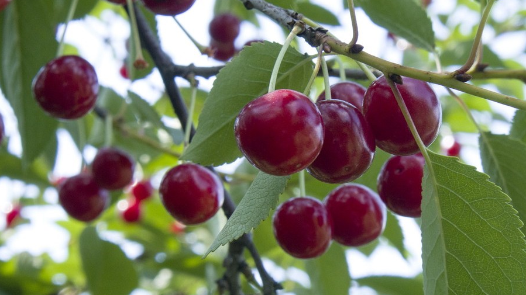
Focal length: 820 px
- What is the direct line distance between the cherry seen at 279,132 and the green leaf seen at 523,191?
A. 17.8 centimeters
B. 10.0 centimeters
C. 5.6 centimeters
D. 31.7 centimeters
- B
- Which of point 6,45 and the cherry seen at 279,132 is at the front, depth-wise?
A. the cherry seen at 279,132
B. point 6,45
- A
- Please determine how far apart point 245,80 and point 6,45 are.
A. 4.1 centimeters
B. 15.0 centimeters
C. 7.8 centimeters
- B
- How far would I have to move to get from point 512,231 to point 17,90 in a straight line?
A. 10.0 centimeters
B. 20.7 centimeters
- B
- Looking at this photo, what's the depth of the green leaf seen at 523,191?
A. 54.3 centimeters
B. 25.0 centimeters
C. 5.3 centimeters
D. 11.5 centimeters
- B
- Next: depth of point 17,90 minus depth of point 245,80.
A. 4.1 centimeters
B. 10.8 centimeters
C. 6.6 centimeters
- B
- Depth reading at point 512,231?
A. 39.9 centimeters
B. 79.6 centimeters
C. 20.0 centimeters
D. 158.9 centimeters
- C
